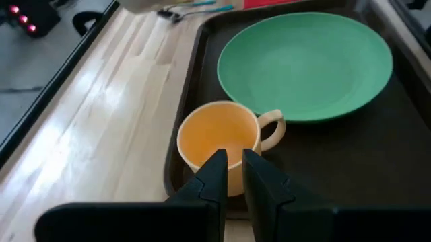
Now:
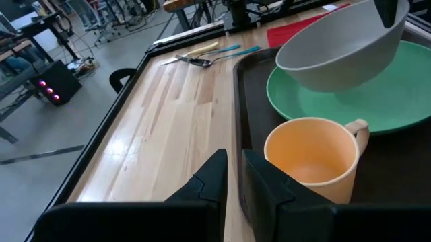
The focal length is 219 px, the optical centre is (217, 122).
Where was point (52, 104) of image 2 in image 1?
[27, 35]
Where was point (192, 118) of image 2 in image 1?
[148, 79]
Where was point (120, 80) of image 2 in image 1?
[85, 24]
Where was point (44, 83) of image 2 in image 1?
[16, 10]
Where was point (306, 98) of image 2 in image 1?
[257, 74]
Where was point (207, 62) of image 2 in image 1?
[176, 17]
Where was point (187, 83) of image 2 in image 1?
[152, 38]
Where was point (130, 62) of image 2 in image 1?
out of view
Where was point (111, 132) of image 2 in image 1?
[68, 82]
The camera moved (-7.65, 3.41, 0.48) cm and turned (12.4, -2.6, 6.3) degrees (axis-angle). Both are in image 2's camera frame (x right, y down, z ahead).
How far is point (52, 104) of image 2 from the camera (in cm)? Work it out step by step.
In image 1: (27, 35)
Lens distortion: small
With the camera's turn undone = (27, 35) rotated by (-12.4, 2.6, -6.3) degrees = (47, 107)
Parallax in x = 47 - 52 = -5 px, too small to triangulate
Estimated depth ≈ 368.5 cm
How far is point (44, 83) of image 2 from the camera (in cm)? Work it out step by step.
In image 1: (16, 10)
Lens distortion: small
With the camera's turn undone = (16, 10) rotated by (-12.4, 2.6, -6.3) degrees = (39, 87)
Parallax in x = 39 - 44 = -5 px, too small to triangulate
Estimated depth ≈ 329.9 cm
